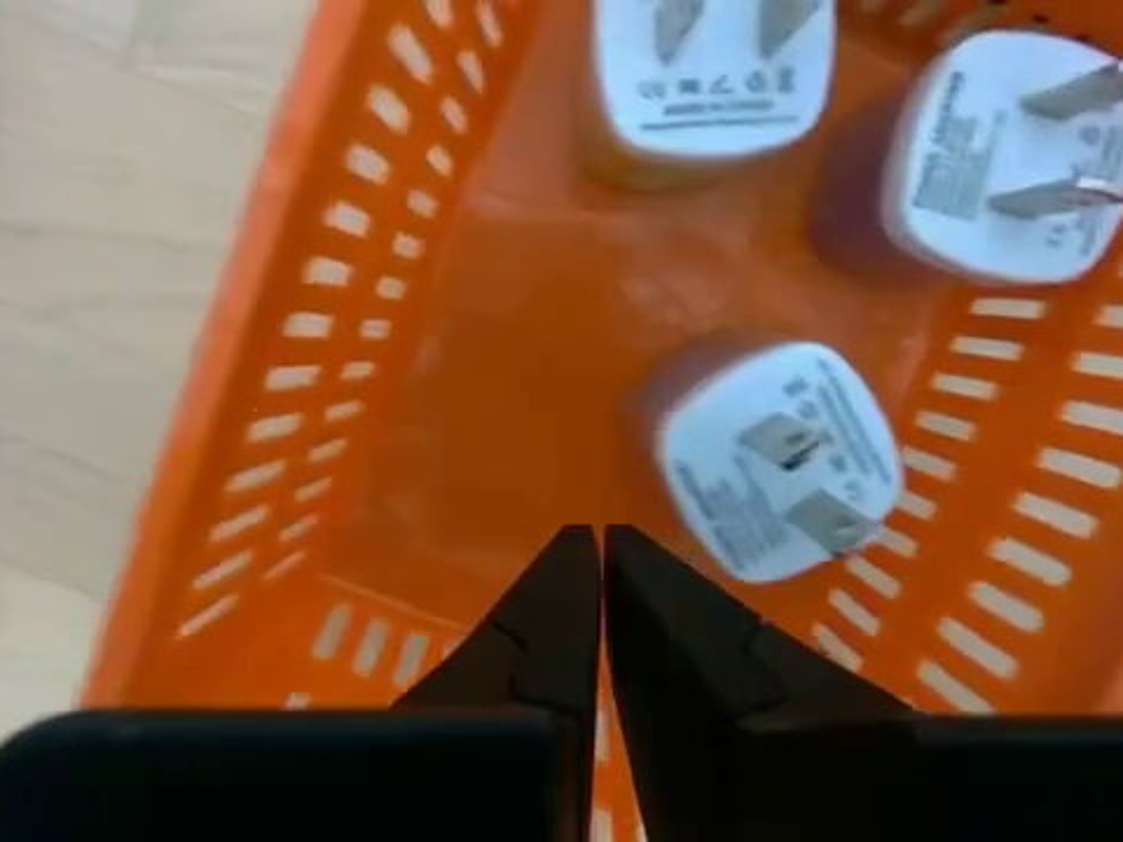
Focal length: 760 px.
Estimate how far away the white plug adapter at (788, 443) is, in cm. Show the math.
Real span ~ 3.1 cm
Opposite edges: (669, 496), (877, 405)
Span in pixels = sqrt((877 - 669)**2 + (496 - 405)**2) = 227 px
Depth = focal length * real span / span in pixels = 760 * 3.1 / 227 = 10.4 cm
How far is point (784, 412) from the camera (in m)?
0.104
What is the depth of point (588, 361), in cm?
13.6
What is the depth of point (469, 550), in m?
0.142
